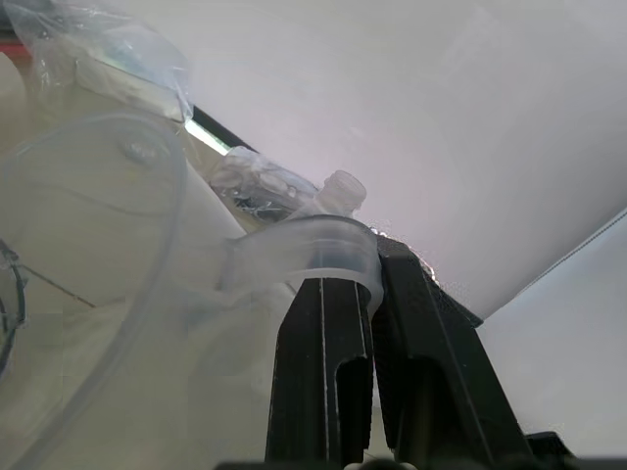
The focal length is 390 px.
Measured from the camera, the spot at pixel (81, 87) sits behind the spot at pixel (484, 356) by 41 centimeters.
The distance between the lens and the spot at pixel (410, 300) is 7 centimeters.
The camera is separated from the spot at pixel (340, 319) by 6 centimeters.
